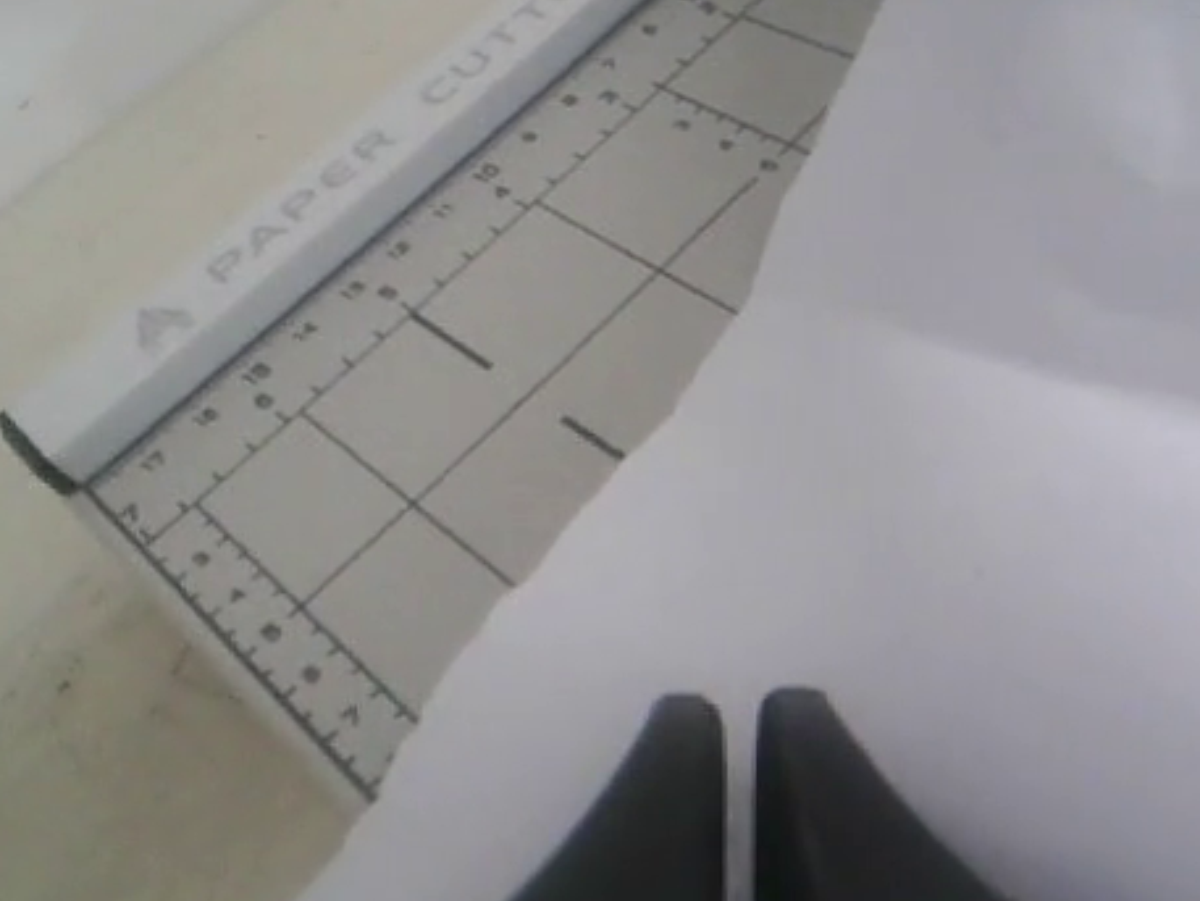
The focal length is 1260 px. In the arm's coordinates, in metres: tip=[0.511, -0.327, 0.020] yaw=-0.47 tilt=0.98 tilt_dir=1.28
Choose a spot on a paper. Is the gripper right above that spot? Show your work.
Paper: at (1125, 439)
Spot straight below the gripper: (766, 862)
Offset right in the picture ≈ 0.045 m
Offset up in the picture ≈ 0.048 m
Picture right, in the arm's axes = (cos(yaw), sin(yaw)) = (cos(-0.47), sin(-0.47)) = (0.892, -0.453)
Picture up, in the arm's axes = (-sin(yaw), cos(yaw)) = (0.453, 0.892)
Move = offset right × picture right + offset up × picture up = 0.045 × (0.892, -0.453) + 0.048 × (0.453, 0.892) = (0.062, 0.022) m
Target = tip + move = (0.511, -0.327) + (0.062, 0.022) = (0.573, -0.305) m
Distance to move = √(0.062² + 0.022²) = 0.066 m
Lined up (within 0.02 m)? 0.066 ≥ 0.02, so no
